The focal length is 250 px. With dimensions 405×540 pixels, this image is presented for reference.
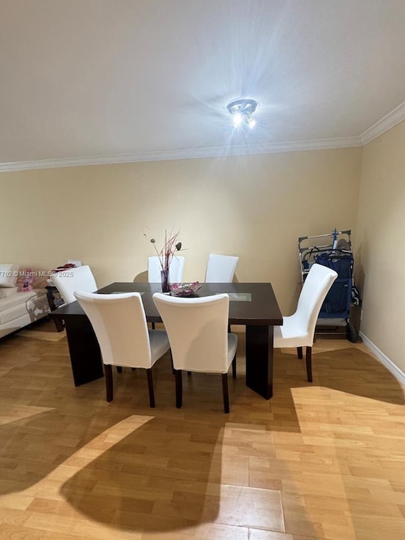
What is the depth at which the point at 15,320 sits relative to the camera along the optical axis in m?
3.17

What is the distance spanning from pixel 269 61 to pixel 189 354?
192 cm

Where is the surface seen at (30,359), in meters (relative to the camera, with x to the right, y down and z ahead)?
(-1.88, 0.98, 2.75)

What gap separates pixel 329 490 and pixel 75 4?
2.62 meters

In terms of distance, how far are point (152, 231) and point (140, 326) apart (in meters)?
2.02

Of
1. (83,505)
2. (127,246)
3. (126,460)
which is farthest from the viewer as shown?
(127,246)

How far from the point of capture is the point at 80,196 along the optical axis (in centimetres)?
362

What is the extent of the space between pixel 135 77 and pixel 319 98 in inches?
54.6

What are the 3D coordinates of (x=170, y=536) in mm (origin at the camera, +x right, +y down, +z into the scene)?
(-145, 1224, 1107)

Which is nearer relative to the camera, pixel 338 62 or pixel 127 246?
pixel 338 62

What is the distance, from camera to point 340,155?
2.88 meters

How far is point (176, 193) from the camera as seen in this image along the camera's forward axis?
3330 mm

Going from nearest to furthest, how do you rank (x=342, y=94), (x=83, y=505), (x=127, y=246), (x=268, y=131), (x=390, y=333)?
(x=83, y=505), (x=342, y=94), (x=390, y=333), (x=268, y=131), (x=127, y=246)

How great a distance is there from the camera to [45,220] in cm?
383

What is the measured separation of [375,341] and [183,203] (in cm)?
277

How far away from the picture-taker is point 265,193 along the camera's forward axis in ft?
10.2

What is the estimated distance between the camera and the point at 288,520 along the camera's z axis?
3.71 feet

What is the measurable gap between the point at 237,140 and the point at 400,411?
3.00 meters

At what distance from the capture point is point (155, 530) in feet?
3.71

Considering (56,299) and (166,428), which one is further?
(56,299)

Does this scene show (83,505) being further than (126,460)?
No

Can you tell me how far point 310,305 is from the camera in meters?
1.96

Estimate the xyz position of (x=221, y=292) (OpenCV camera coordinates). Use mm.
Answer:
(187, 219, 2317)
